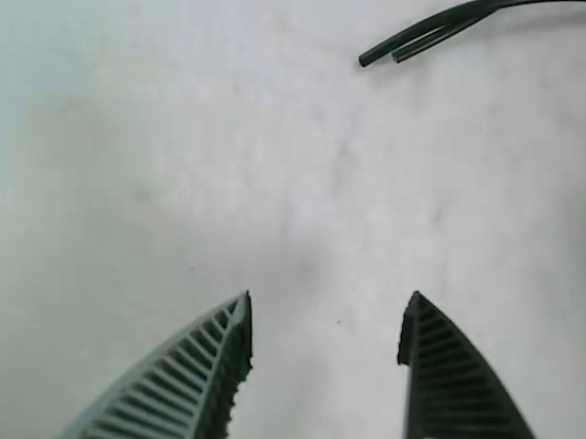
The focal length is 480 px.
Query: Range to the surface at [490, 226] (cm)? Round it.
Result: 16 centimeters or so.
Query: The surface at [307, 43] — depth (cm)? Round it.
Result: Estimated at 18 centimeters.
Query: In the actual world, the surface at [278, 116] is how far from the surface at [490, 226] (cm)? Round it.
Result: Looks like 8 centimeters.
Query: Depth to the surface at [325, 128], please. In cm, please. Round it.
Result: The depth is 17 centimeters.
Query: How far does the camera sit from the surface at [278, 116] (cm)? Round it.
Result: I'd estimate 17 centimeters.
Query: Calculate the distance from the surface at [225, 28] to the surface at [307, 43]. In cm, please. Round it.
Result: Straight line: 3 centimeters.
